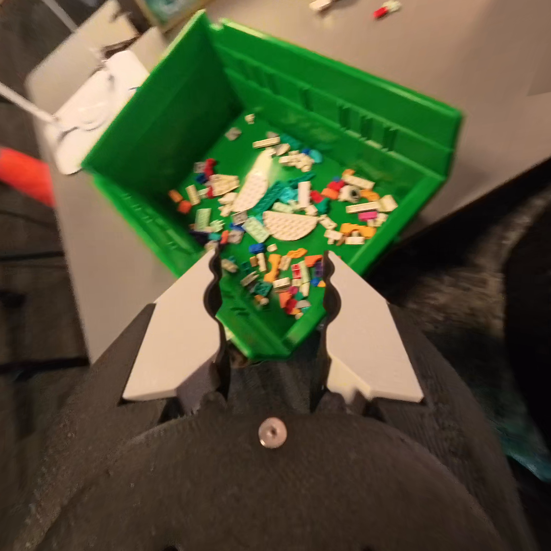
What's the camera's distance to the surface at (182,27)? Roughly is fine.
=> 0.41 m
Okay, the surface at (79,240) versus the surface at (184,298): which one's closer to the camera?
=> The surface at (184,298)
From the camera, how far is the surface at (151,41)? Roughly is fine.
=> 0.42 m
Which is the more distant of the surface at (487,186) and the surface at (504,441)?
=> The surface at (504,441)
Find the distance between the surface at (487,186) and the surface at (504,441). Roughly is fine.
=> 0.29 m
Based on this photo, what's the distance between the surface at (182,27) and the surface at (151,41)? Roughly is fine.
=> 0.07 m
